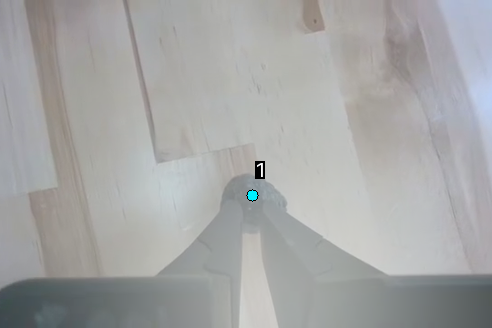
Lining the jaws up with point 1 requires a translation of 0.2 cm left and 0.4 cm up.
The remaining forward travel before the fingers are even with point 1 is 0.6 cm.
